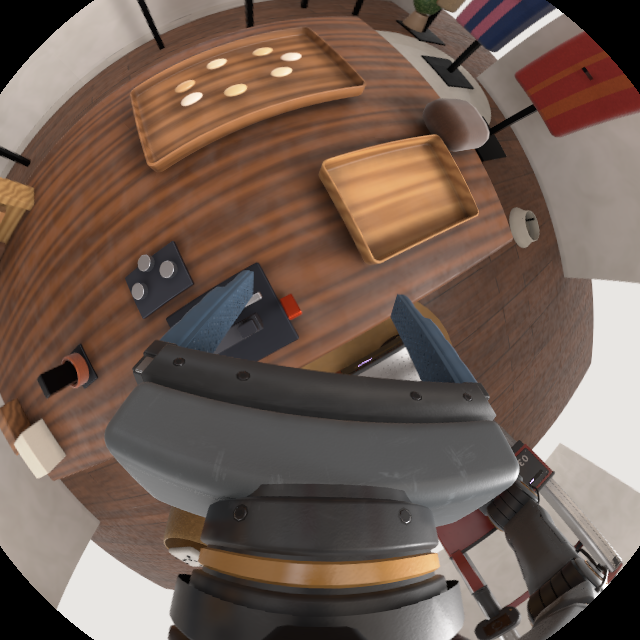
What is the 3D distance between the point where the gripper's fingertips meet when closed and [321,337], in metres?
0.26

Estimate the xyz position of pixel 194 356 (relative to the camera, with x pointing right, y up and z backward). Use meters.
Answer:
(-0.044, -0.013, -0.074)

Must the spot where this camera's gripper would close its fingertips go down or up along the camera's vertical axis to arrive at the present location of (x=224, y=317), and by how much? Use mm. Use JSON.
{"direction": "down", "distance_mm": 21}

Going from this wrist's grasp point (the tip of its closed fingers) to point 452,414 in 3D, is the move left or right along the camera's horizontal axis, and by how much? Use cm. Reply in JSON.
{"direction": "right", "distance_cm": 4.1}

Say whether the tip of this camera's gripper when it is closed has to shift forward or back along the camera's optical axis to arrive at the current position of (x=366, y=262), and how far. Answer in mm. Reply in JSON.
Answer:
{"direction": "forward", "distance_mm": 234}

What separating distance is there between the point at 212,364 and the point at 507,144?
2.78 metres

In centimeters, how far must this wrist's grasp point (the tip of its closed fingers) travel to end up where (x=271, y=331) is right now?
24.8

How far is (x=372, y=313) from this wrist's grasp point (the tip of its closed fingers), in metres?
0.28

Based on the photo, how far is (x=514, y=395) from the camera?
5.479ft

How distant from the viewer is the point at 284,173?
402 mm

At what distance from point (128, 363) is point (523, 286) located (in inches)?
97.54

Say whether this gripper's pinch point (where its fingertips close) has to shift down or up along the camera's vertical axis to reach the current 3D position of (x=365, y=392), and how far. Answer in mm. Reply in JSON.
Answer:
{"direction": "down", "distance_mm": 47}

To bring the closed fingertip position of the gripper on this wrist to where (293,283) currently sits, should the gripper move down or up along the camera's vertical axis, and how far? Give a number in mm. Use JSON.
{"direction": "up", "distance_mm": 46}

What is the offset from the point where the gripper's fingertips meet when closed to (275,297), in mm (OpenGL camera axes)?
(-85, 18, -217)

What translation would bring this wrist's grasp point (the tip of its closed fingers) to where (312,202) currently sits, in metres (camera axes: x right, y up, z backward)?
(-0.019, 0.205, -0.213)

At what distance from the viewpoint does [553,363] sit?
1774 millimetres

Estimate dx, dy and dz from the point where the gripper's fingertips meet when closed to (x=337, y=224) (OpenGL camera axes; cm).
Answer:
(3.0, 16.3, -22.7)

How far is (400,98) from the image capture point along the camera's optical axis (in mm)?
403

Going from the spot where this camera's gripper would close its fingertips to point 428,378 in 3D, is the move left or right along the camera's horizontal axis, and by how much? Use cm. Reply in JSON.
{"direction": "right", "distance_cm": 6.0}

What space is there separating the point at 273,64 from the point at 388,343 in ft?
4.21
